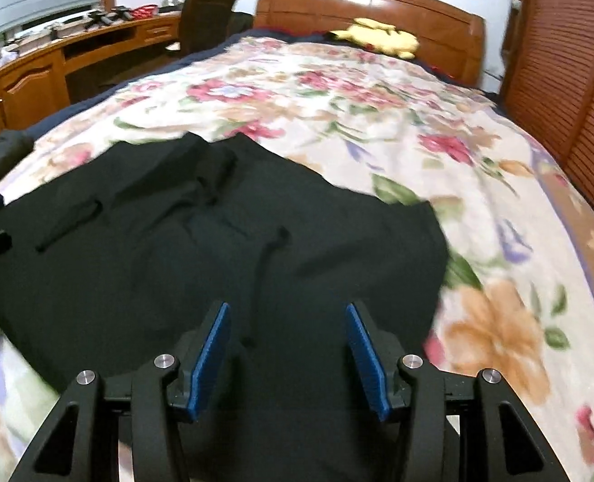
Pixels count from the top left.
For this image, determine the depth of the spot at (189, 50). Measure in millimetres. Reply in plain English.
The estimated depth of the spot at (189, 50) from the camera is 1051 millimetres.
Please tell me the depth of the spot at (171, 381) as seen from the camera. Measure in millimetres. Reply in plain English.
Seen from the camera, the spot at (171, 381) lies at a depth of 69 millimetres.
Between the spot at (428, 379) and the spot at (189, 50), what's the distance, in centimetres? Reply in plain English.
The distance from the spot at (428, 379) to the spot at (189, 50) is 145.2 centimetres.
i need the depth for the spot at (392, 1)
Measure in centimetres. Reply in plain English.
Along the camera's viewing axis, the spot at (392, 1) is 111.5 centimetres out.
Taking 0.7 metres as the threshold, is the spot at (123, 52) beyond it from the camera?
yes
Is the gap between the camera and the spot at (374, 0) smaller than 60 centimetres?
no
